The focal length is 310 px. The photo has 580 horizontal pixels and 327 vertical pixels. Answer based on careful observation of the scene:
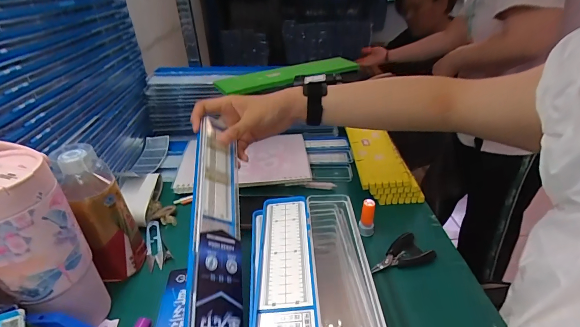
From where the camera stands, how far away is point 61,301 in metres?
0.329

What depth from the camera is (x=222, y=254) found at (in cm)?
32.9

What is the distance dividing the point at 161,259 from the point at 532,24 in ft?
2.482

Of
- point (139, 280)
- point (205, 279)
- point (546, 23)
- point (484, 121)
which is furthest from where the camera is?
point (546, 23)

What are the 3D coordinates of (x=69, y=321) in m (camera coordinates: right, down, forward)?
(-0.219, 0.157, 0.310)

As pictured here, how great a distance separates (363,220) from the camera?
47.7 centimetres

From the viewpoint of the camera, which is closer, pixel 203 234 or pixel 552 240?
pixel 552 240

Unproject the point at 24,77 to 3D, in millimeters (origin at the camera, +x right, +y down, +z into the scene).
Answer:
(-320, -104, 375)

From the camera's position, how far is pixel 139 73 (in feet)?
2.229

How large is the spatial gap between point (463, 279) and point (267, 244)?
0.277 m

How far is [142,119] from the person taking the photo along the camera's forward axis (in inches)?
27.02

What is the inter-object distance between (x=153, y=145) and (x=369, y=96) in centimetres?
48.2

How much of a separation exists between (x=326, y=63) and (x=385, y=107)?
0.285 m

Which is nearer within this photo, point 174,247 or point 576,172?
point 576,172

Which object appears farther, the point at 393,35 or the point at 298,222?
the point at 393,35

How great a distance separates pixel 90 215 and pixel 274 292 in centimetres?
23.9

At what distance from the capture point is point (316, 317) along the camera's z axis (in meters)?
0.270

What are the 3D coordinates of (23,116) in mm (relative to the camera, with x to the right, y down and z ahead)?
(-316, -56, 370)

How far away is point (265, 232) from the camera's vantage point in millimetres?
360

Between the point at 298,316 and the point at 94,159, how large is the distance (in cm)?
29.5

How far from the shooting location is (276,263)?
0.323 m

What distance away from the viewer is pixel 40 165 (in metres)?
0.289

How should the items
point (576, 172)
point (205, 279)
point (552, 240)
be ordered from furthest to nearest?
point (205, 279), point (552, 240), point (576, 172)
